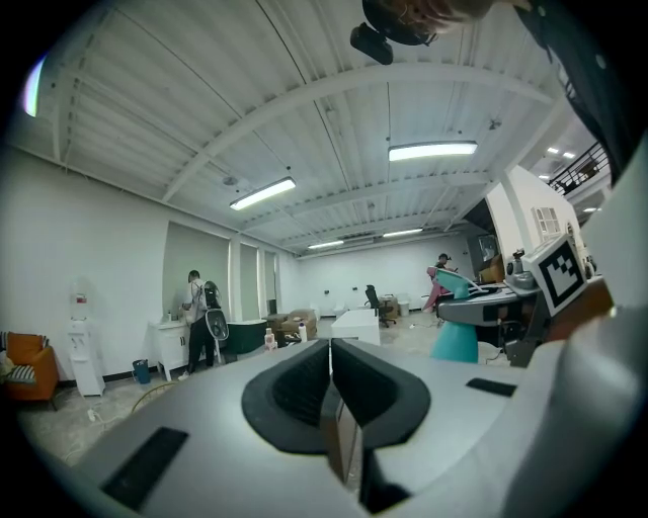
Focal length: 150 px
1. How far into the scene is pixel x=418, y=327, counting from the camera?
308.5 centimetres.
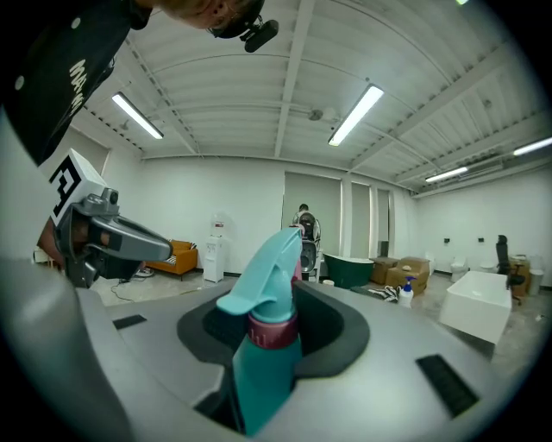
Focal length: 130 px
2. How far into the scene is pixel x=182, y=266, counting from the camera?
204.1 centimetres.
